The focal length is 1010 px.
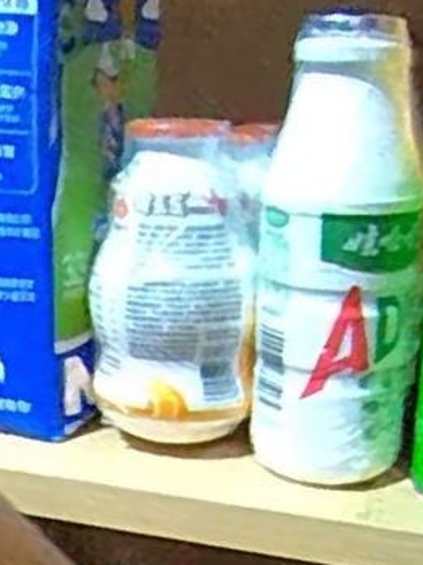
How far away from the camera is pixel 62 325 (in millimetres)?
349

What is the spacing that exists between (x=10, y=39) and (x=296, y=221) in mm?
108

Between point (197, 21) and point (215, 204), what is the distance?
1.130 feet

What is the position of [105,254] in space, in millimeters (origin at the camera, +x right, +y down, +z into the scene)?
(-35, -9, 338)

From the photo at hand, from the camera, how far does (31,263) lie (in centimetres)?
34.0

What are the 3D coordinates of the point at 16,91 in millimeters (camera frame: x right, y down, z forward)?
(-61, -60, 326)

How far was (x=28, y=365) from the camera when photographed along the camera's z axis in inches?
13.80

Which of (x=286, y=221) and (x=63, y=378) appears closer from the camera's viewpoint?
(x=286, y=221)

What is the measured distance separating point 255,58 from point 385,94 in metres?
0.362

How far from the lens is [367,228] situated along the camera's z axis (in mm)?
298

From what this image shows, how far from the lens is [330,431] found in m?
0.316

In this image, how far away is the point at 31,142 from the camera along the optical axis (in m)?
0.329

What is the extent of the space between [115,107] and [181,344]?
0.323ft

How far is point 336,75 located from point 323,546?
14.1 cm

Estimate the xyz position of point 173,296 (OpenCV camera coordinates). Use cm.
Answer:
(-1.2, 0.5, 32.4)

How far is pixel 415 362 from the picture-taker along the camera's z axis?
1.066 ft

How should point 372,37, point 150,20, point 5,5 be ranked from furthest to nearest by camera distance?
point 150,20
point 5,5
point 372,37

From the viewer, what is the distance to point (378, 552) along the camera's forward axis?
0.302 m

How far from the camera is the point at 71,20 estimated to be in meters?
0.347

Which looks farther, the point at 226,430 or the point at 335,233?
the point at 226,430

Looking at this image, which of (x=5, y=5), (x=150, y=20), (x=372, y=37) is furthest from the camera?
(x=150, y=20)

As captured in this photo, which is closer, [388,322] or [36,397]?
[388,322]

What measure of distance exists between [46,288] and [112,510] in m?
0.078
